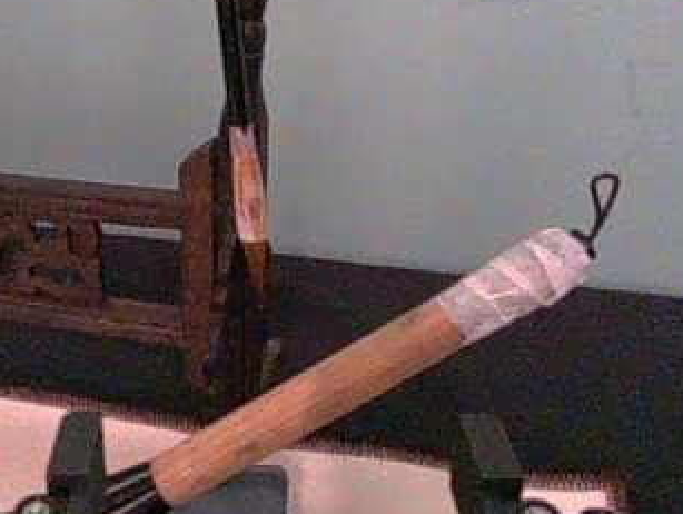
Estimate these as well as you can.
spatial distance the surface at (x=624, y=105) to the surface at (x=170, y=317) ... 24 cm
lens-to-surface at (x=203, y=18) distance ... 43 cm
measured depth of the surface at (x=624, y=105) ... 42 cm
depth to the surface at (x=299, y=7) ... 42 cm
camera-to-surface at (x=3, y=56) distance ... 45 cm
